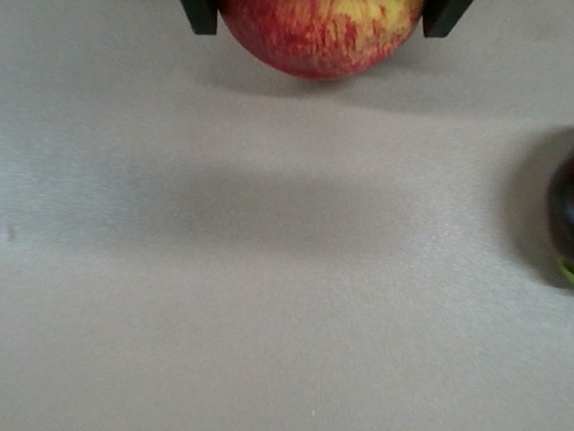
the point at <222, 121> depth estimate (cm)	19.7
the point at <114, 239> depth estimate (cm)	19.8
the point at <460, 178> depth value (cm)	18.9
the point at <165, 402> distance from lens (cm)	19.4
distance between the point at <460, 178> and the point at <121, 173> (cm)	13.5
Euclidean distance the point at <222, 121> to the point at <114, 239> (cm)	6.4
